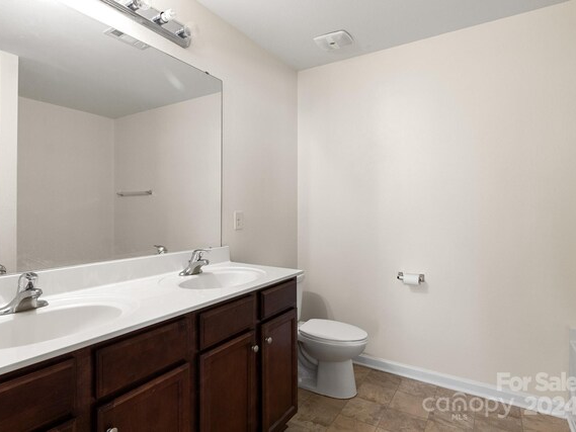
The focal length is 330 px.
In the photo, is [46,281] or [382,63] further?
[382,63]

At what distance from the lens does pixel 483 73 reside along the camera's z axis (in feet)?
6.97

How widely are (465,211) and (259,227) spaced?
4.49ft

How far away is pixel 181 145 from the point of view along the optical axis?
1815mm

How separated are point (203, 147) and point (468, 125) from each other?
1.69 m

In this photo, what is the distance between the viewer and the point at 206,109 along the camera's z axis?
6.35ft

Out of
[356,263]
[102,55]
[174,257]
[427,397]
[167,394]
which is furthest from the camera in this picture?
[356,263]

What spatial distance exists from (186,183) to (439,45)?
1905mm

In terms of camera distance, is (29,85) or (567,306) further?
(567,306)

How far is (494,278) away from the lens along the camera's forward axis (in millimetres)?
2105

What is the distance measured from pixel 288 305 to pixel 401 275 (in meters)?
1.04

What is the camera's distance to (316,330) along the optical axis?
213cm

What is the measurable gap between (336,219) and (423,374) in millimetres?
1250

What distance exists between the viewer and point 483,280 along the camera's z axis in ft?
7.01

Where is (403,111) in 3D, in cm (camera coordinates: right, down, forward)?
(82, -74, 237)

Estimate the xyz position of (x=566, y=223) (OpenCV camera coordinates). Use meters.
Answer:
(1.57, 0.04, 1.92)

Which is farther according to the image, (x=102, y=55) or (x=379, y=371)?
(x=379, y=371)

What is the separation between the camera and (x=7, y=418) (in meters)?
0.69

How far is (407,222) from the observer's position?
237 centimetres

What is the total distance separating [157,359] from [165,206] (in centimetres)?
89

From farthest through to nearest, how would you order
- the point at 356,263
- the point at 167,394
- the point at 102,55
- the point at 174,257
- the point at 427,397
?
the point at 356,263, the point at 427,397, the point at 174,257, the point at 102,55, the point at 167,394

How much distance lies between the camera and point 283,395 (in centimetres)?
162

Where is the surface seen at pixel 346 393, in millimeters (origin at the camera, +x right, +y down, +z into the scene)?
(368, 1116, 2092)
